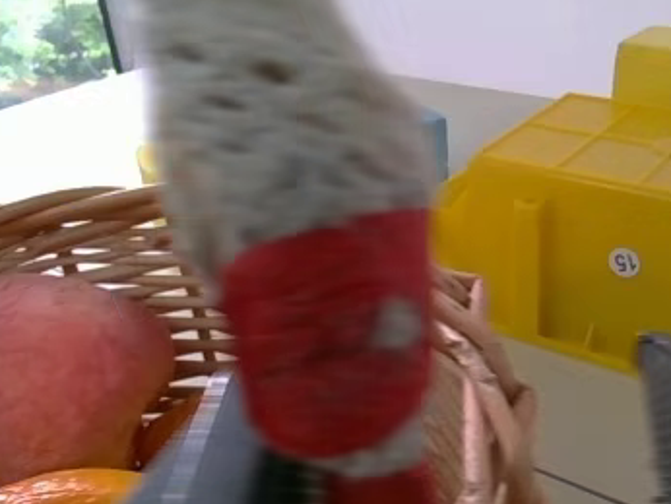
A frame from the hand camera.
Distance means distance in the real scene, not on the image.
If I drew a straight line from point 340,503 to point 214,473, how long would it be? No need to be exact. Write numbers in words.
Eleven millimetres
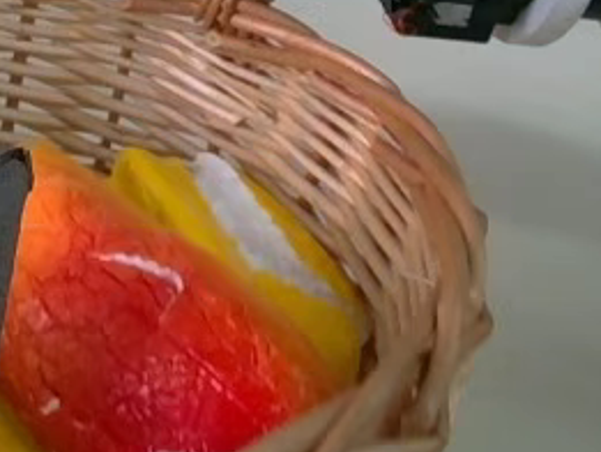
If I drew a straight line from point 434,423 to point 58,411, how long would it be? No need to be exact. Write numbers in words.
Seventy-two millimetres
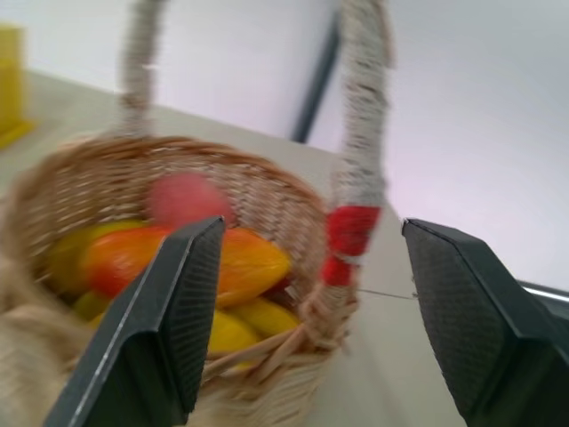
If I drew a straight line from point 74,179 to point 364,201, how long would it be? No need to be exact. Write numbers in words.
One hundred ninety-nine millimetres
